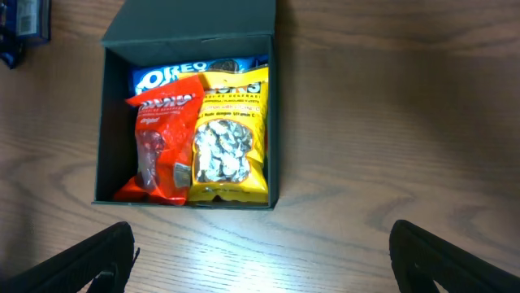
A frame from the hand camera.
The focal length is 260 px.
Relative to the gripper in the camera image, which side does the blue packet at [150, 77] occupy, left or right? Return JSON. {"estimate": "left"}
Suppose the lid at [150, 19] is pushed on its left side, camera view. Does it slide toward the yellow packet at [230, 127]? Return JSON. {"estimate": "yes"}
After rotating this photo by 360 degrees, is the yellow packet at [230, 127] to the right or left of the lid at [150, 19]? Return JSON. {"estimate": "right"}
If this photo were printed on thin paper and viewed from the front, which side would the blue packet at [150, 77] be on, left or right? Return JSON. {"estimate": "left"}
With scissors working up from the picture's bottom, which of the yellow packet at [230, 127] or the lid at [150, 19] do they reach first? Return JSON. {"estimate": "the yellow packet"}
